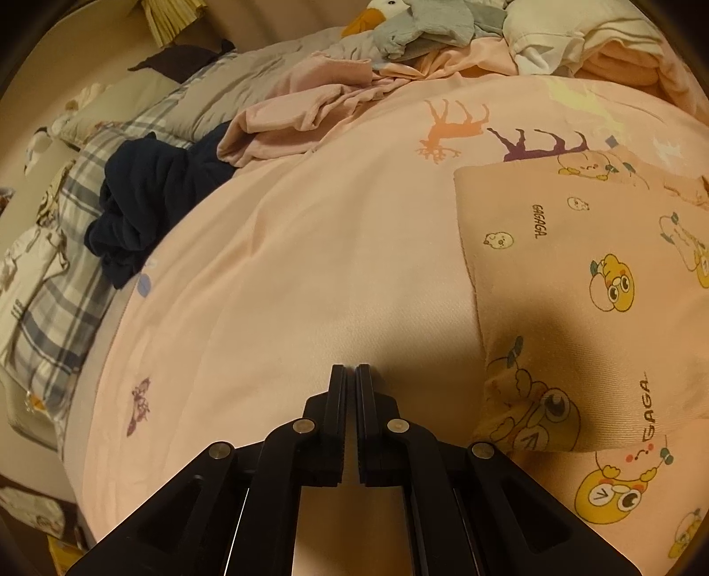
**What distance is the dark navy garment @ (146, 204) from the camera at? (in inches) Digits only.**
9.6

**Point (381, 177) and point (359, 381): which is further from the camera?**
point (381, 177)

**What depth would a depth sensor at the camera report for point (531, 481)? (in inches) Digits only.**
1.9

**Could you estimate how far point (355, 317) is from the camera? (in inches) Digits only.**
5.1

**Does point (497, 368) lie farther from the camera than point (242, 262)?**
nope

**Tell me the distance between the dark navy garment @ (146, 204) and point (242, 262). (in inches) Digits only.**
7.7

**Looking at this photo, what's the depth of point (173, 109)? (in inches) Digits only.**
18.1

**Give the 3D distance separating point (531, 481) and point (497, 368). (in inches) Digits only.**
1.6

